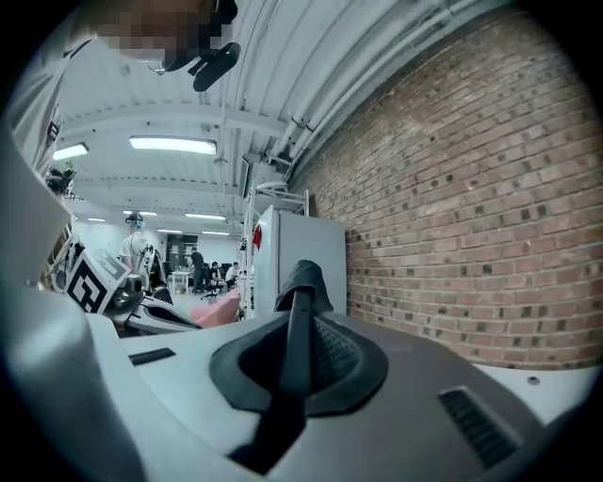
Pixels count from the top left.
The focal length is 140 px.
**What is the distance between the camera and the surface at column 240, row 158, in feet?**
6.9

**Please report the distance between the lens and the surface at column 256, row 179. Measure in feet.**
7.3

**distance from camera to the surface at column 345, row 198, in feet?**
3.7

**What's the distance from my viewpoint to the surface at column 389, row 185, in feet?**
2.5

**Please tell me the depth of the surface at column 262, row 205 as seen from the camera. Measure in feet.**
5.1

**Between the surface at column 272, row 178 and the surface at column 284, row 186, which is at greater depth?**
surface at column 272, row 178

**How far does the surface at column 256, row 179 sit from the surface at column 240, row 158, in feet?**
1.5

